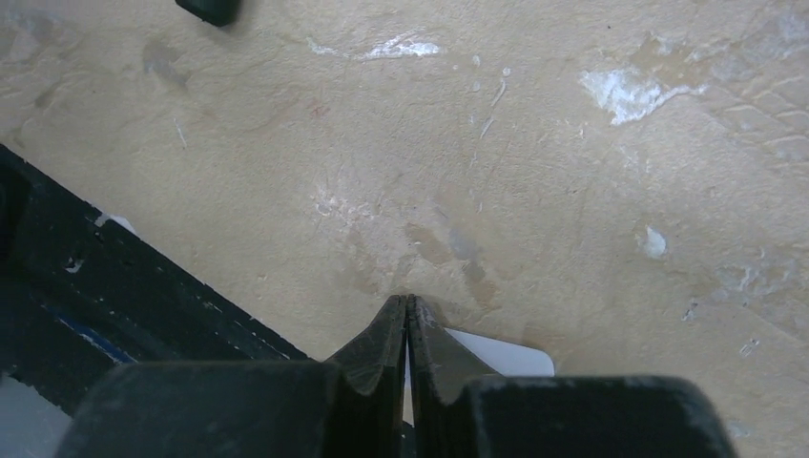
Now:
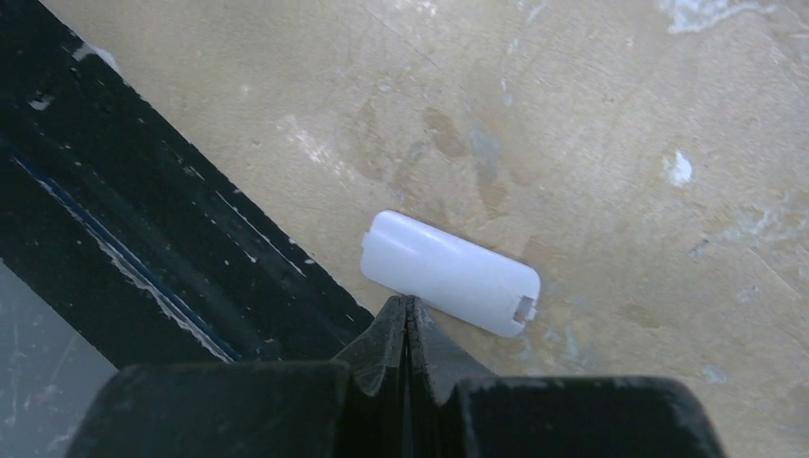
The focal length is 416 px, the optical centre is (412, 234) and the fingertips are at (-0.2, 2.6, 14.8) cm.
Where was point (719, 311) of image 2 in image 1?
[726, 368]
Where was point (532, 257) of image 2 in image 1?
[532, 342]
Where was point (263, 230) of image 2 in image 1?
[282, 349]
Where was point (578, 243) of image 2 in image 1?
[573, 324]
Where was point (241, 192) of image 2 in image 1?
[256, 319]
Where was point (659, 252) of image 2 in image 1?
[652, 321]
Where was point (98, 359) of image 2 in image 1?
out of view
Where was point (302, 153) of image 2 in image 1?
[304, 279]
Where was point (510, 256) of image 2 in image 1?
[513, 342]
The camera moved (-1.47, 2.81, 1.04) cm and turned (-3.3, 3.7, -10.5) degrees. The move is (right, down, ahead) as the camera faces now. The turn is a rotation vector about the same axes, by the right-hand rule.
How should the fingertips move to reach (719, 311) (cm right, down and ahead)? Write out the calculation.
Same point in image 1: (726, 368)
Lens distortion: small
With the camera's turn undone = (726, 368) rotated by (3.3, -3.7, 10.5) degrees = (655, 386)
Shift in y = 386 - 311 = 75 px
Pixels from centre = 386 - 234 = 152 px
Depth = (focal length * move down - pixels from centre * move ahead) / shift = (416 * 2.81 - 152 * 1.04) / 75 = (1168.96 - 158.08) / 75 = 1010.88 / 75 = 13.5 cm
Right of the camera = (x - centre x) * depth / focal length = (719 - 412) * 13.5 / 416 = 10.0 cm
Down from the camera = (y - centre y) * depth / focal length = (311 - 234) * 13.5 / 416 = 2.5 cm
Offset = (right, down, depth) - fingertips = (10.0, 2.5, 13.5) - (-0.2, 2.6, 14.8) = (10.2, -0.1, -1.3) cm
Between the fingers? no
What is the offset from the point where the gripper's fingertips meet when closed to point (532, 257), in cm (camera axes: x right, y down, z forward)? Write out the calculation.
Same point in image 1: (532, 342)
Lens distortion: small
With the camera's turn undone = (532, 342) rotated by (3.3, -3.7, 10.5) degrees = (483, 332)
Shift in y = 332 - 257 = 75 px
Pixels from centre = 332 - 234 = 98 px
Depth = (focal length * move down - pixels from centre * move ahead) / shift = (416 * 2.81 - 98 * 1.04) / 75 = (1168.96 - 101.92) / 75 = 1067.04 / 75 = 14.2 cm
Right of the camera = (x - centre x) * depth / focal length = (532 - 412) * 14.2 / 416 = 4.1 cm
Down from the camera = (y - centre y) * depth / focal length = (257 - 234) * 14.2 / 416 = 0.8 cm
Offset = (right, down, depth) - fingertips = (4.1, 0.8, 14.2) - (-0.2, 2.6, 14.8) = (4.3, -1.8, -0.6) cm
Between the fingers? maybe
